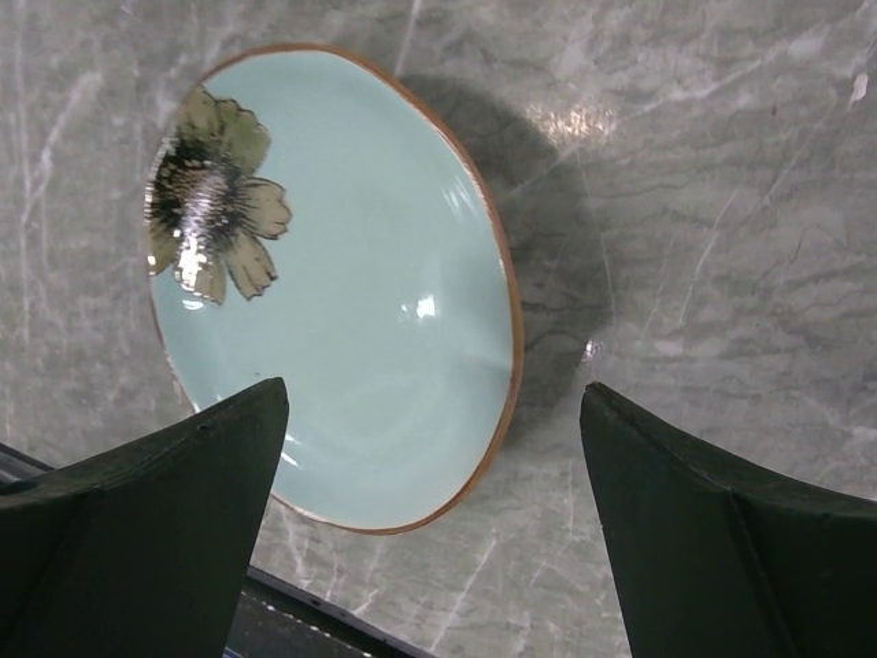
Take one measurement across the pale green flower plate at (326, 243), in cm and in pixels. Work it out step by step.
True size ≈ 18.8 cm
Edges: (254, 50), (413, 526)
Size in pixels = sqrt((413 - 254)^2 + (526 - 50)^2) = 502 px
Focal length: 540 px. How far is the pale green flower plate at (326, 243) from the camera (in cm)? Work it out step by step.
Depth = focal length * true size / size in pixels = 540 * 18.8 / 502 = 20.2 cm
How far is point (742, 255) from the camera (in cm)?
17.9
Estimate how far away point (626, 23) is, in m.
0.18
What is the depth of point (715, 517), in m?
0.07
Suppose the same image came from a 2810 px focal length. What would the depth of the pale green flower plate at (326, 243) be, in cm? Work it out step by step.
Depth = focal length * true size / size in pixels = 2810 * 18.8 / 502 = 105.2 cm
